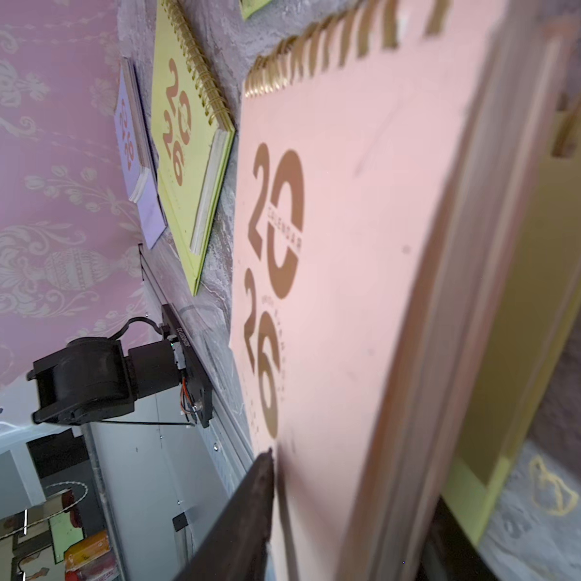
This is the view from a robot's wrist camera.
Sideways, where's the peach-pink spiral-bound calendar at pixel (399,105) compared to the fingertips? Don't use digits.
Right: one centimetre.

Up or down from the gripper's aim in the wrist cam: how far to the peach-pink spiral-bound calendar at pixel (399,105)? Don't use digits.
Up: nine centimetres.

